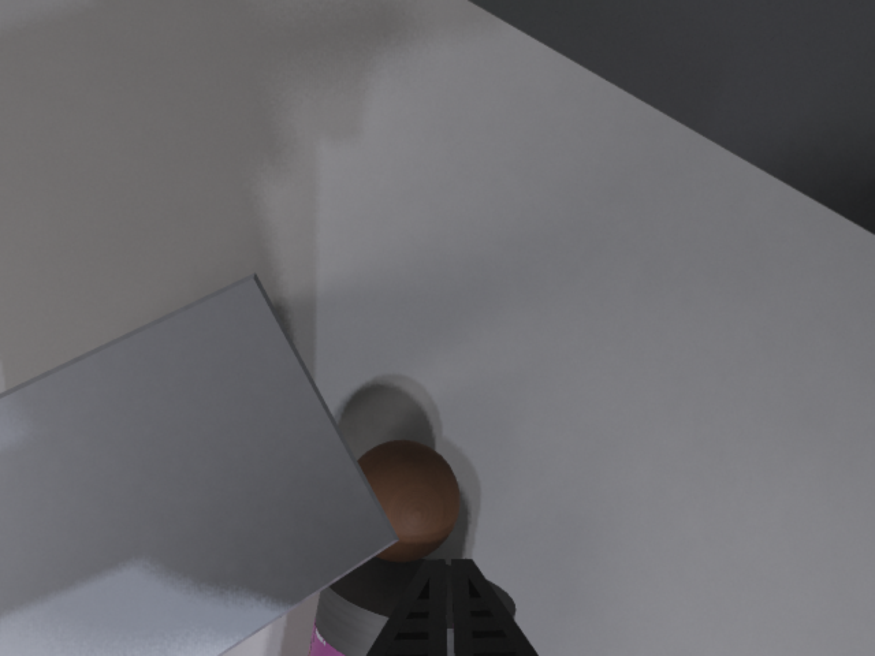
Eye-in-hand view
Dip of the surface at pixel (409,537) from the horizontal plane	23°
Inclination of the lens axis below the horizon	72°
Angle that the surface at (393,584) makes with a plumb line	0°
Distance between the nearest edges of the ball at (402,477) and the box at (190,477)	0.6 inches
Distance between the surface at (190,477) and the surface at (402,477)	4.5 inches
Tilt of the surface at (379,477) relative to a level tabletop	50°
